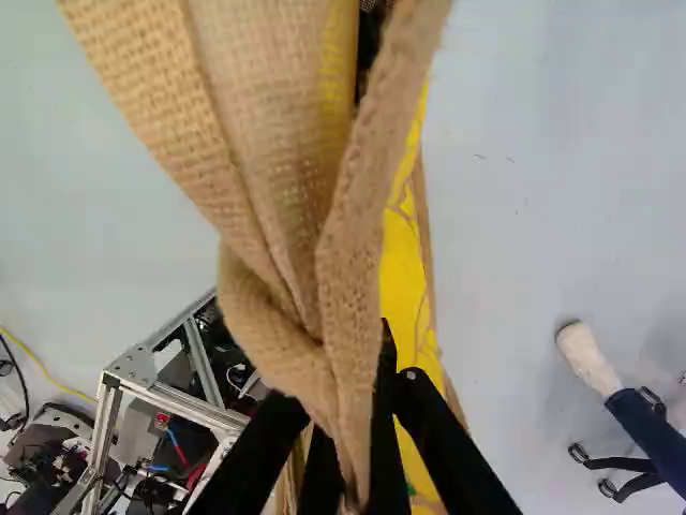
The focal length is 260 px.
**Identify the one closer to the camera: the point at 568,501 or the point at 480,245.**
point at 480,245

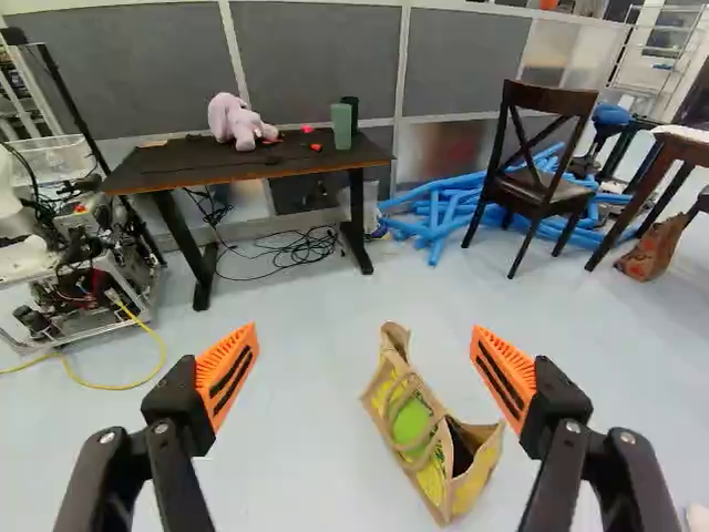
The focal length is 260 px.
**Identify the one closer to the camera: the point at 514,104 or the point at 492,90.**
point at 514,104

